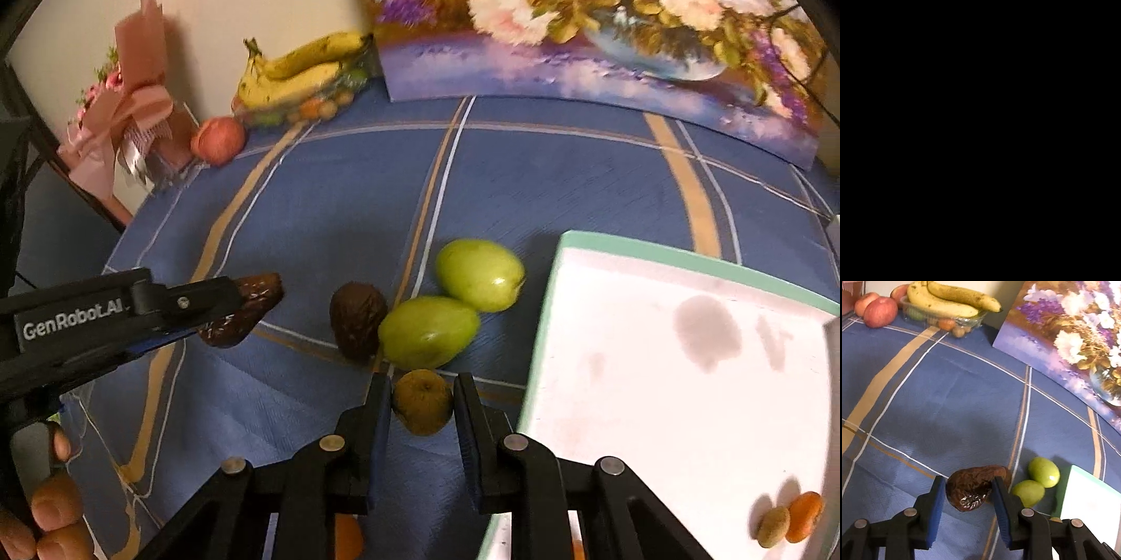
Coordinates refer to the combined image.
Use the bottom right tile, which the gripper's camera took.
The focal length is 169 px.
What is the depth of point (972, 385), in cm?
26.2
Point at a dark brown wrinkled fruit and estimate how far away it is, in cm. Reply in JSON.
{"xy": [967, 494], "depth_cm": 11.8}
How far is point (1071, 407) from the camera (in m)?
0.32
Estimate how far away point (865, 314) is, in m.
0.23
